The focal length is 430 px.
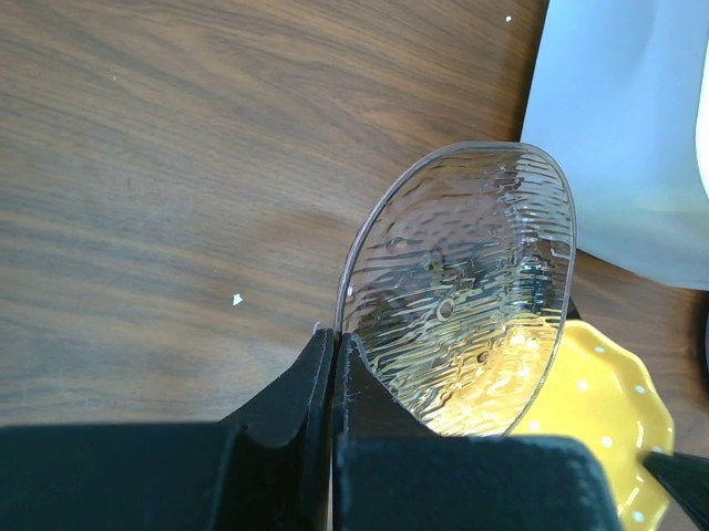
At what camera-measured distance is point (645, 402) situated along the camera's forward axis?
0.322m

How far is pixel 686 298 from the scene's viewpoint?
1.494 ft

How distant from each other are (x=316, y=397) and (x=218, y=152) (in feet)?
0.719

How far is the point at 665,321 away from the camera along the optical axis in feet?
1.452

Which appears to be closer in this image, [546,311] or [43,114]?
[546,311]

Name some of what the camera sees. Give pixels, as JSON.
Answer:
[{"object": "clear glass plate", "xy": [465, 288]}]

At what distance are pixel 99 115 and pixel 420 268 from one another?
20.4 cm

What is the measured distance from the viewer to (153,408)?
0.824 ft

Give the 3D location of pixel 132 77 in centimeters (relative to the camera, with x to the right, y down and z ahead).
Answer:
(-13.4, -11.2, 24.9)

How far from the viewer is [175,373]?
25.6 cm

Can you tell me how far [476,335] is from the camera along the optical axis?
196 mm

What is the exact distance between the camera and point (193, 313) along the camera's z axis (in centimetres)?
26.1

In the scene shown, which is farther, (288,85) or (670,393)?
(670,393)

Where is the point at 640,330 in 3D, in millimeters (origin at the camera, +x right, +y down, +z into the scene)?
(278, 61, 426)

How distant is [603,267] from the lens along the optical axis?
406 millimetres

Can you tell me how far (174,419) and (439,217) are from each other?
0.650 feet

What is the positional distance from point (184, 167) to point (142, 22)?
0.286 ft

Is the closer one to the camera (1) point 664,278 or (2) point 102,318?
(2) point 102,318
